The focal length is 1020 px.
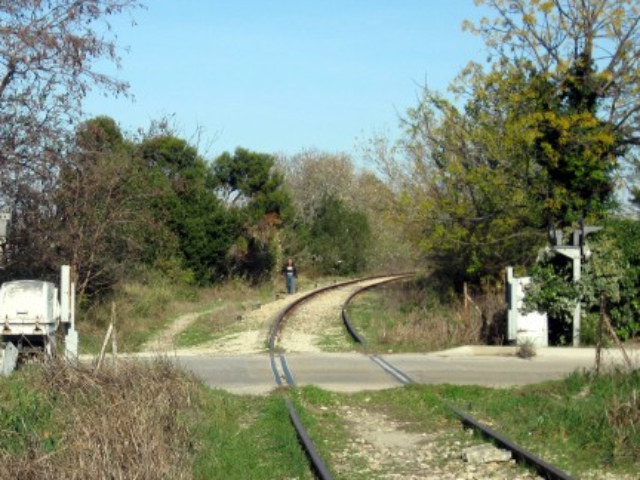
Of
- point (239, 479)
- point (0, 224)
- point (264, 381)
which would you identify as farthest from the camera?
point (264, 381)

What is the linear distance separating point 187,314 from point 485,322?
47.2 feet

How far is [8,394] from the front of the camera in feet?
37.5

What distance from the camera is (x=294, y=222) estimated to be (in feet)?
181

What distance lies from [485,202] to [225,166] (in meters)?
25.5

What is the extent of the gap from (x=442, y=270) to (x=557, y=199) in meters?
6.00

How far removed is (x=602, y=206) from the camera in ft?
96.5

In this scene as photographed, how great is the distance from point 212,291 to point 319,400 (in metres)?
28.4

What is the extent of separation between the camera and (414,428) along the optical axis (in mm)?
13169

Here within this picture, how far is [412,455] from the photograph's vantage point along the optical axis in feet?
37.5

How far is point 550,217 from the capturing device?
29520 mm

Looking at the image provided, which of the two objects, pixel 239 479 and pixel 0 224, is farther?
pixel 0 224

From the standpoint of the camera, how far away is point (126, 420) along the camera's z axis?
8.95m

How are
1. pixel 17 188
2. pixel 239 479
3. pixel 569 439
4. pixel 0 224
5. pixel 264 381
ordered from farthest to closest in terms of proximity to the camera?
pixel 17 188, pixel 264 381, pixel 0 224, pixel 569 439, pixel 239 479

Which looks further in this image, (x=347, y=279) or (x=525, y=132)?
(x=347, y=279)

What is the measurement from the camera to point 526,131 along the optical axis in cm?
2893

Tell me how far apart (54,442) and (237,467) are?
1.98 m

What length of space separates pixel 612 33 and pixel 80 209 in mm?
16064

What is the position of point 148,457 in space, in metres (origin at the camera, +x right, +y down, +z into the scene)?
(-1.34, 1.70, 7.93)

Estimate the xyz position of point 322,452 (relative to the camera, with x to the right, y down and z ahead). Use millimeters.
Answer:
(23, 2311, 11133)

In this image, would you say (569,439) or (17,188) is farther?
(17,188)

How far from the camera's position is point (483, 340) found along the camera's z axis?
973 inches

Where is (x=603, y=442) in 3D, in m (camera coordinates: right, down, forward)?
(3.01, 2.15, 11.04)
